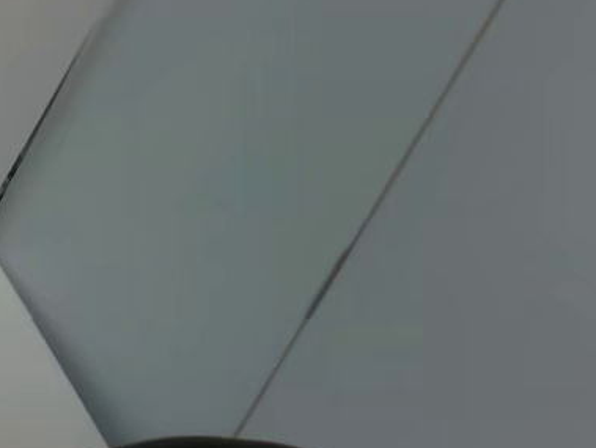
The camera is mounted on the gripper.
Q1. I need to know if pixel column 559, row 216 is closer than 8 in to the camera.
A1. no

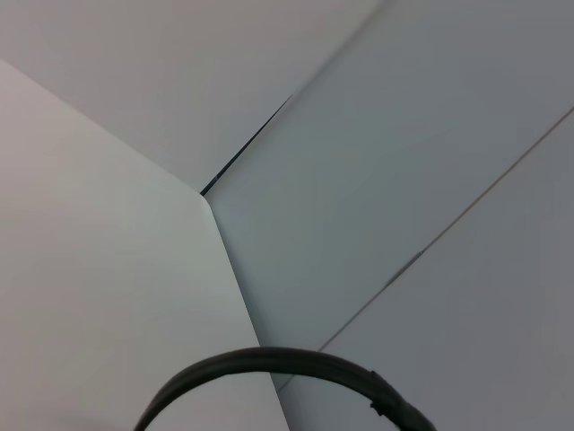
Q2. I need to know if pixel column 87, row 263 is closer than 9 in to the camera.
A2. no

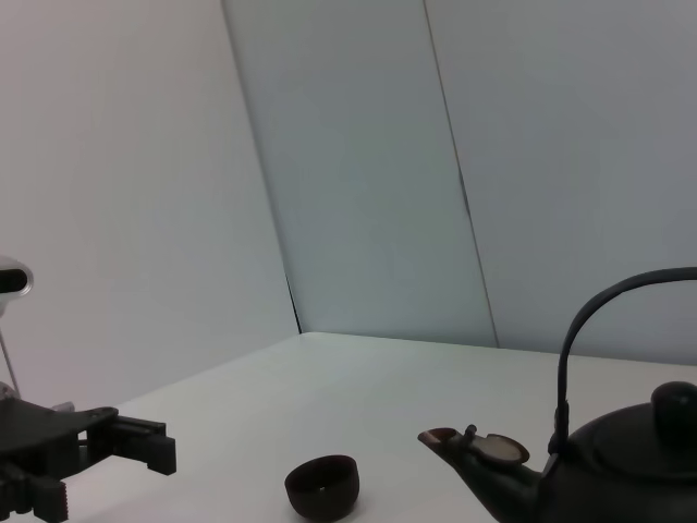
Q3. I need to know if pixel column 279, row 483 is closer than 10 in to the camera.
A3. no

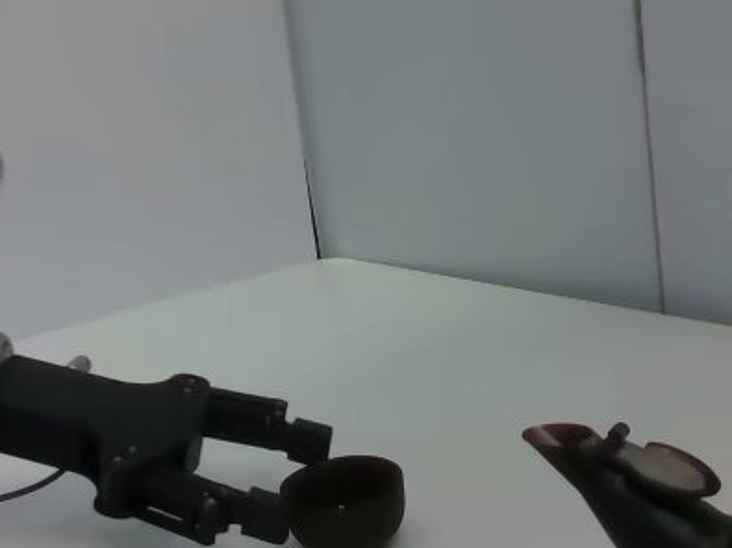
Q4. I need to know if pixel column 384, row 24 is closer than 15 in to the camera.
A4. no

